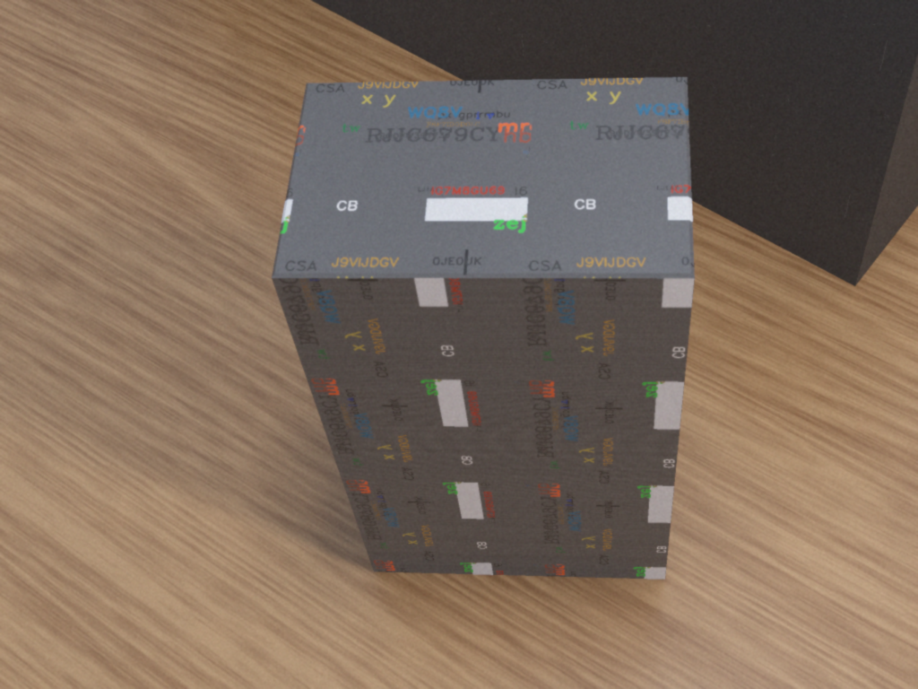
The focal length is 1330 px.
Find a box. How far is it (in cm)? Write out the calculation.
Pixel: (497, 316)
Endpoints: (290, 328), (688, 328)
Apparent size = 688 - 290 = 398 px
True size: about 9.5 cm
Distance = focal length * true size / apparent size = 1330 * 9.5 / 398 = 31.7 cm
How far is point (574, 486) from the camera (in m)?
0.38
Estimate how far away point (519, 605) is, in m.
0.43
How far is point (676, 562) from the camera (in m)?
0.43
